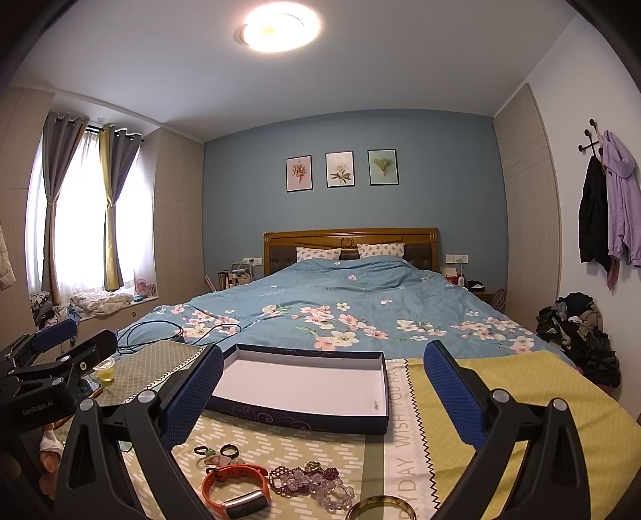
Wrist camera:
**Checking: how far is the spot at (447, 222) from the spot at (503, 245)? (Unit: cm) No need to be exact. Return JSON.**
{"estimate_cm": 73}

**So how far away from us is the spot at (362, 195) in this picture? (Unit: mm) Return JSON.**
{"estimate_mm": 2480}

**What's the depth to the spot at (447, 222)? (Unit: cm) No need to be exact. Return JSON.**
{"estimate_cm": 229}

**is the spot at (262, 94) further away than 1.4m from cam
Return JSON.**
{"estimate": true}

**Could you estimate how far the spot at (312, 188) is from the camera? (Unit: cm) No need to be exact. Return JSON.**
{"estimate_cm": 260}

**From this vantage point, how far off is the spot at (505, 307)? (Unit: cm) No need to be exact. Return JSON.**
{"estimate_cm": 214}

